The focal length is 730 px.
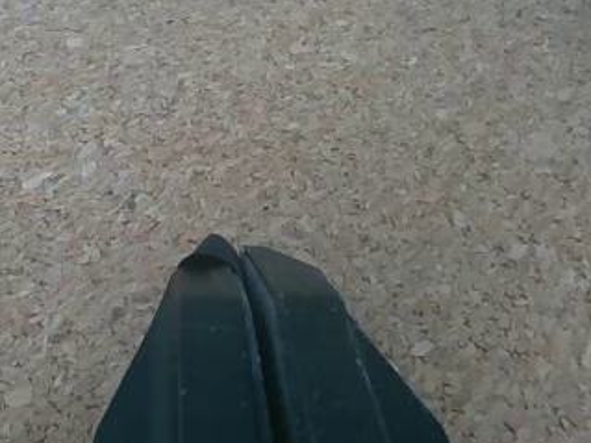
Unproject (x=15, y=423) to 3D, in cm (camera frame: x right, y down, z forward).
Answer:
(-3.5, 2.6, 8.9)

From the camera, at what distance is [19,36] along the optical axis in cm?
13.6

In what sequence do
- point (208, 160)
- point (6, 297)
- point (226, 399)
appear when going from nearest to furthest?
point (226, 399) → point (6, 297) → point (208, 160)

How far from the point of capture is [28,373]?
0.094 meters

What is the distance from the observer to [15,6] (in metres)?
0.142

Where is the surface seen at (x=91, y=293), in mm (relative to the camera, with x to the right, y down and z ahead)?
(-29, 11, 102)

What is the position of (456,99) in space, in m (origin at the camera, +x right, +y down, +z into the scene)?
(0.028, -0.022, 0.136)

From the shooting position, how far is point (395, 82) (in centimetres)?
13.7

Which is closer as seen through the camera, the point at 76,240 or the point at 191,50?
the point at 76,240

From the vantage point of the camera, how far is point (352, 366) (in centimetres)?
7.6

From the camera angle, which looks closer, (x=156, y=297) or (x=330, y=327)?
(x=330, y=327)

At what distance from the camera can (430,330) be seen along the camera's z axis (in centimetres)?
10.5

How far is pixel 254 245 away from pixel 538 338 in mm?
41

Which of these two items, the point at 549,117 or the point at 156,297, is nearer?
the point at 156,297

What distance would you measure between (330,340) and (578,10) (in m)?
0.109

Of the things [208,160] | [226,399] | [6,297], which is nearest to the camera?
[226,399]

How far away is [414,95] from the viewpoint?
13.6 cm

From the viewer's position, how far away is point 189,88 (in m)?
0.131

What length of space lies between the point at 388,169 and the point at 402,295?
2.4 centimetres

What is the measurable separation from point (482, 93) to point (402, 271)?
0.145ft

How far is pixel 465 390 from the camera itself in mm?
100
